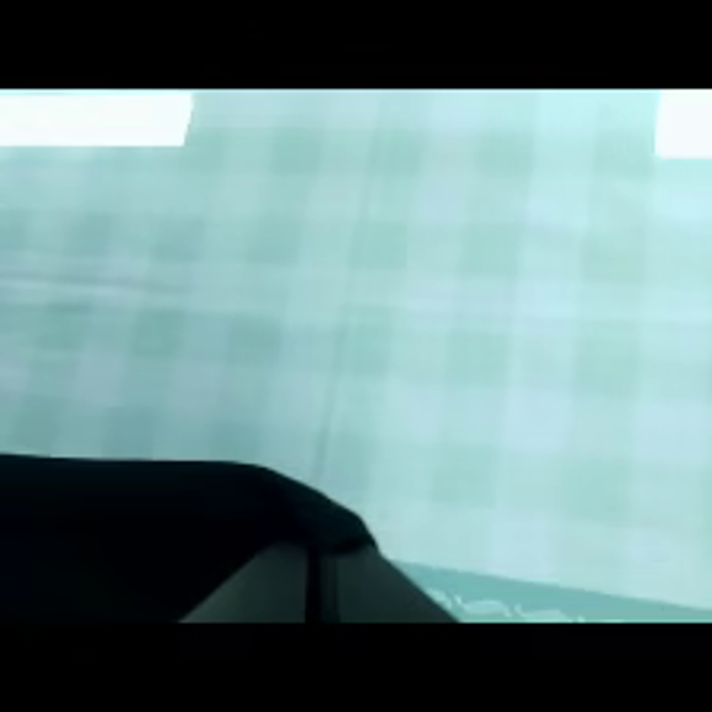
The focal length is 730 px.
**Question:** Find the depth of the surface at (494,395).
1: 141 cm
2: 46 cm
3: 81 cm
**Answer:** 2

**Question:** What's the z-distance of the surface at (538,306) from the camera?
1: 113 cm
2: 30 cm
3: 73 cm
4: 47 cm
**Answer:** 4

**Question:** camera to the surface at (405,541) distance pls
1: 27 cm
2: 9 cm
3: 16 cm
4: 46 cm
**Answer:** 4

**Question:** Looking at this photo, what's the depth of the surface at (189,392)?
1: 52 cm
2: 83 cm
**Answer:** 1

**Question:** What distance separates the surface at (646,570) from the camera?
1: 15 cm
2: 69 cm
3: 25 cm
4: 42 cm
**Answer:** 4

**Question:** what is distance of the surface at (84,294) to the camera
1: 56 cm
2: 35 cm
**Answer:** 1

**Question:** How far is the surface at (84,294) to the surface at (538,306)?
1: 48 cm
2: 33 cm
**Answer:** 2

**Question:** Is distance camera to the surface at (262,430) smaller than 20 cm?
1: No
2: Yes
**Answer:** 1

